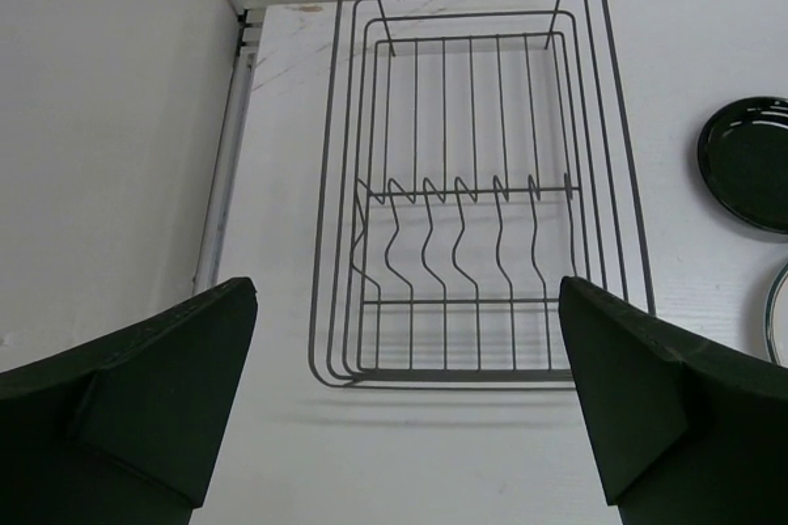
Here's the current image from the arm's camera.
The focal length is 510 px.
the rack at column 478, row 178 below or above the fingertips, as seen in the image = above
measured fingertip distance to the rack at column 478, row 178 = 390 mm
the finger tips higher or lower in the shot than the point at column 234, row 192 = lower
